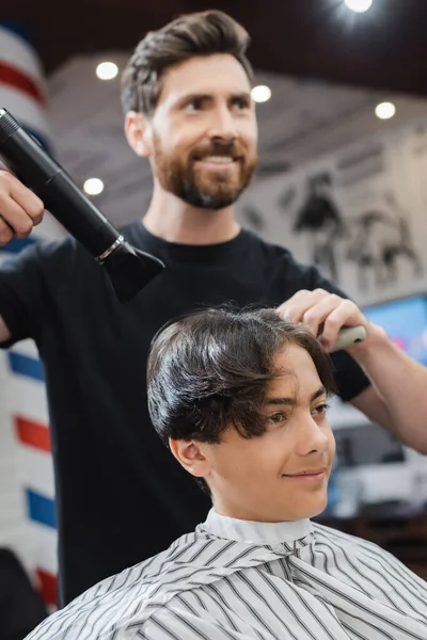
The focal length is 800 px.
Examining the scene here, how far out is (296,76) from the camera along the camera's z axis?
4.28 m

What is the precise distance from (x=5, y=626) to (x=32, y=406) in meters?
0.70

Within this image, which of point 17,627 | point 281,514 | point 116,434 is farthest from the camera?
point 17,627

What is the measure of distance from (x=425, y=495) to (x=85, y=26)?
3.59 metres

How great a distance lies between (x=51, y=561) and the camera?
106 inches

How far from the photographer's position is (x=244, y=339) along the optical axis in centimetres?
121

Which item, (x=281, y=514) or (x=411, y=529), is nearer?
(x=281, y=514)

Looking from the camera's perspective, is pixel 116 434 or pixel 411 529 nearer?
pixel 116 434

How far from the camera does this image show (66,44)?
3.88 meters

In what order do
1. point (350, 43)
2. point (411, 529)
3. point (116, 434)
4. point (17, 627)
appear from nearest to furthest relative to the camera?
point (116, 434) < point (17, 627) < point (350, 43) < point (411, 529)

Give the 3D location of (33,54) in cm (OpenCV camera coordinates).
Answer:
(-74, -109, 330)

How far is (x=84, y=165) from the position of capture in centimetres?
566

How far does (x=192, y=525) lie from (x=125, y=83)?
0.94 m

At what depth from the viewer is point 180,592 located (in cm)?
106

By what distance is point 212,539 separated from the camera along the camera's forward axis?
3.94 feet

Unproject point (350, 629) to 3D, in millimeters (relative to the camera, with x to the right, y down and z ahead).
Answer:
(191, 433, 1122)

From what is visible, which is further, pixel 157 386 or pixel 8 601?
pixel 8 601

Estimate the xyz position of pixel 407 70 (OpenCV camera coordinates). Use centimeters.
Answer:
(104, -134, 431)

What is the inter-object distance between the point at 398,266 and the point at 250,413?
445cm

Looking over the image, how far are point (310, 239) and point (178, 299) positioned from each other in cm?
448

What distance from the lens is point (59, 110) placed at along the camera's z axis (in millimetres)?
4816

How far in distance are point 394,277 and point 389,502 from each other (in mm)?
1505

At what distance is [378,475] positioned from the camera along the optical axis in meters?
5.59
